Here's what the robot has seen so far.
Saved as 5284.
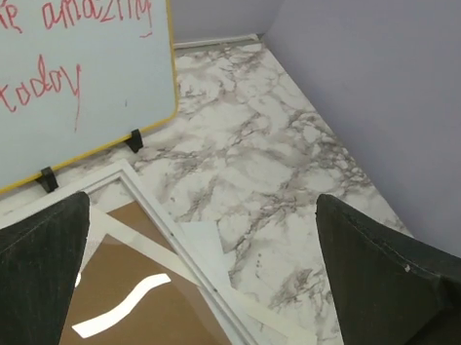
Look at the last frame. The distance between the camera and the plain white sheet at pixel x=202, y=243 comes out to 0.590 m.
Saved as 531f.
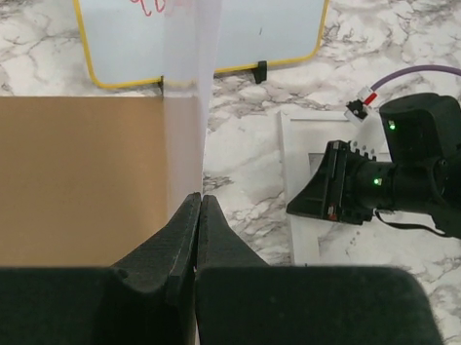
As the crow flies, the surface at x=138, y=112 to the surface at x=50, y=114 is 0.120 m.
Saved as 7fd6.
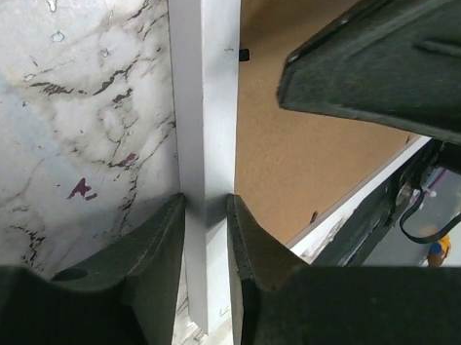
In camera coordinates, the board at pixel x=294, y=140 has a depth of 0.186 m.
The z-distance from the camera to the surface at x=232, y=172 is 0.146 m.
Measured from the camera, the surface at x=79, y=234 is 0.124 m away.
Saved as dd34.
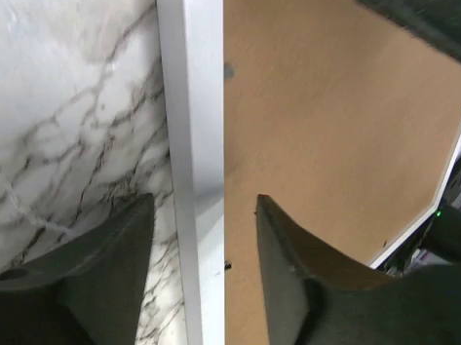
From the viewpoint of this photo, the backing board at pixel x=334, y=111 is 0.203 m away.
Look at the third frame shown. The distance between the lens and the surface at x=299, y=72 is 0.099 m.
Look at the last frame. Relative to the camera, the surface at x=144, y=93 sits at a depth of 0.129 m.
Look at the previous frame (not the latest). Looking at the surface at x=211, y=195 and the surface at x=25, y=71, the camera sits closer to the surface at x=25, y=71.
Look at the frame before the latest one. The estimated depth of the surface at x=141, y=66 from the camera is 0.111 m.
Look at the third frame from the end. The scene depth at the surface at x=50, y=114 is 0.517 m.
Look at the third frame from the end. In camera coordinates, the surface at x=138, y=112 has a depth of 0.547 m.
